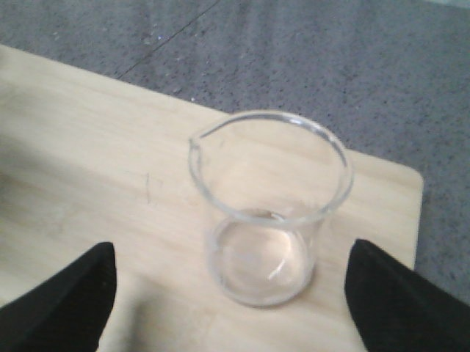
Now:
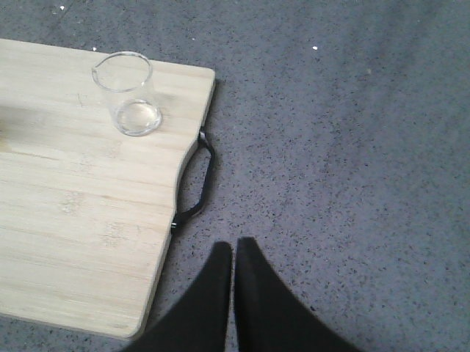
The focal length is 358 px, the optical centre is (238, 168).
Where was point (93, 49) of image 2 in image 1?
[191, 99]
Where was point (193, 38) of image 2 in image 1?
[357, 107]
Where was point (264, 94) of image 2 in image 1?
out of view
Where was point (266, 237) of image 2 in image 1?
out of view
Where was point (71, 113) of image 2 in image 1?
[123, 215]
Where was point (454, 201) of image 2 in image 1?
out of view
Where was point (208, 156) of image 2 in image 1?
out of view
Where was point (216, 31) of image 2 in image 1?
[395, 101]
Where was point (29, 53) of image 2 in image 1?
[89, 90]
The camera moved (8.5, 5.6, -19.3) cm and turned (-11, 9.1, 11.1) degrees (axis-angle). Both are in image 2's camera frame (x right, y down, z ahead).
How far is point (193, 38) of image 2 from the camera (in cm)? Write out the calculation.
Match in image 1: (357, 107)
Lens distortion: small
With the camera's turn undone = (357, 107) rotated by (11, -9.1, -11.1) degrees = (281, 20)
Disparity in x = 281 - 193 = 88 px
Pixels from centre = 281 - 238 = 43 px
Depth = (focal length × move right - pixels from centre × move ahead) / disparity = (358 × 8.5 - 43 × (-19.3)) / 88 = (3043 - (-829.9)) / 88 = 3872.9 / 88 = 44.0 cm
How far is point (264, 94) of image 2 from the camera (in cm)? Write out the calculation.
Match in image 1: out of view, so can't triangulate
Estimated depth ≈ 39.8 cm
